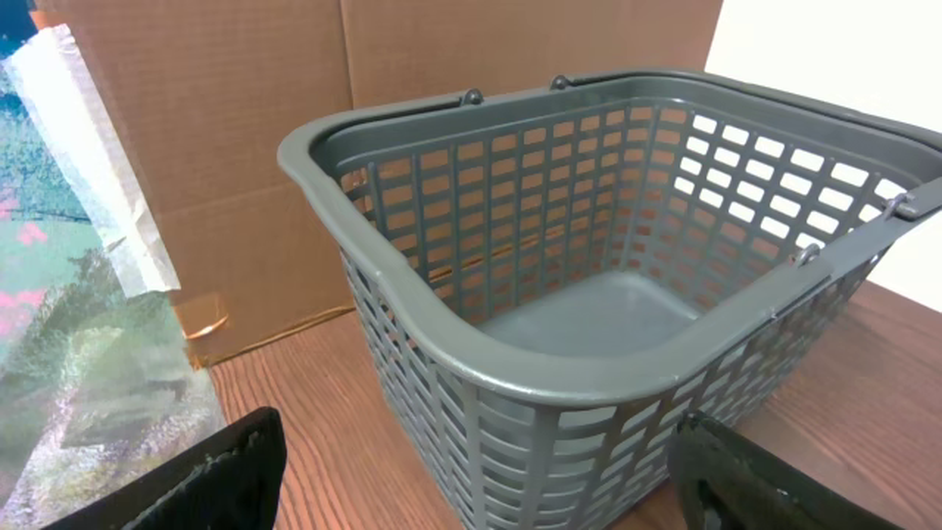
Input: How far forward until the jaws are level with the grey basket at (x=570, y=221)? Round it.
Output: about 42 centimetres
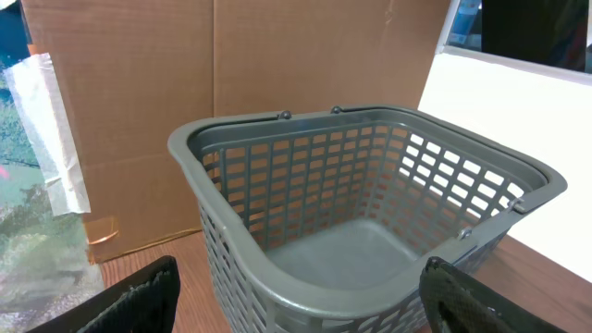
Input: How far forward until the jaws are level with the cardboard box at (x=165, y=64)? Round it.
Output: about 36 centimetres
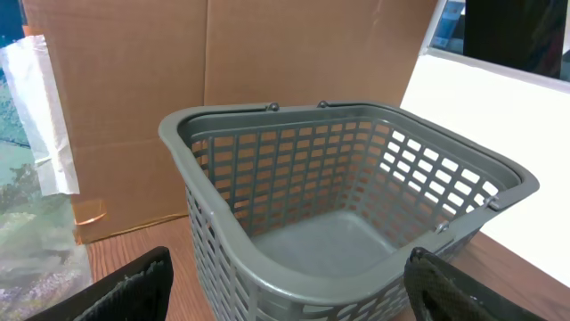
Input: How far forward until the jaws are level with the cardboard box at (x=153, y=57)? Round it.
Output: about 36 centimetres
